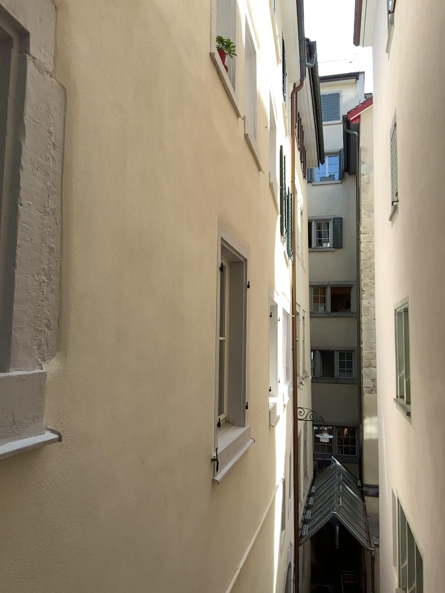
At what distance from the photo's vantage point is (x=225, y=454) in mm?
3777

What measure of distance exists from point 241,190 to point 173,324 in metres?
2.05

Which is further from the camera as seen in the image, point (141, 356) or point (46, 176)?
point (141, 356)

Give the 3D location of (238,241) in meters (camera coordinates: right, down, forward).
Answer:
(0.13, -0.48, 4.37)

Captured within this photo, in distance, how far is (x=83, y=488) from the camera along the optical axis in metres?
1.64

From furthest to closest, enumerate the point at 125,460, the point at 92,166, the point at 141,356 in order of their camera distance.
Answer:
the point at 141,356 → the point at 125,460 → the point at 92,166

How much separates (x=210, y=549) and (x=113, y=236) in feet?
7.95

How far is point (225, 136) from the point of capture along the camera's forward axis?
3.69 meters

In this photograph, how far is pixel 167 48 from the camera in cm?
244

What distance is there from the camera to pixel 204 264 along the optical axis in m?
3.15

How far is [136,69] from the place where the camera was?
81.7 inches

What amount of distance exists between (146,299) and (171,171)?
74 centimetres

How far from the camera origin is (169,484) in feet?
8.20

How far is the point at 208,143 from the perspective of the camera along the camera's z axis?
3.24 metres

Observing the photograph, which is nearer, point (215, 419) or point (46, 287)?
point (46, 287)

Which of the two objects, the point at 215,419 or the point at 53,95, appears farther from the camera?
the point at 215,419

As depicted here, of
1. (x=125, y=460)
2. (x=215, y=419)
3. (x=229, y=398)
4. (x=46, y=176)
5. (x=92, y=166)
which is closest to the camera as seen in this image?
(x=46, y=176)

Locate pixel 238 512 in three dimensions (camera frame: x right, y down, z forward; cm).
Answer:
(13, 183, 418)

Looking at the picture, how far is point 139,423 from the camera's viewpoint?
6.95 ft

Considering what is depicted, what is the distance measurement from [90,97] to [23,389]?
3.31ft

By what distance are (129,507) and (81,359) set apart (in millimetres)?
752

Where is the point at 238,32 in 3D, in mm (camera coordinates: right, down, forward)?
(133, -2286, 4309)

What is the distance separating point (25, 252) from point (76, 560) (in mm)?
1002
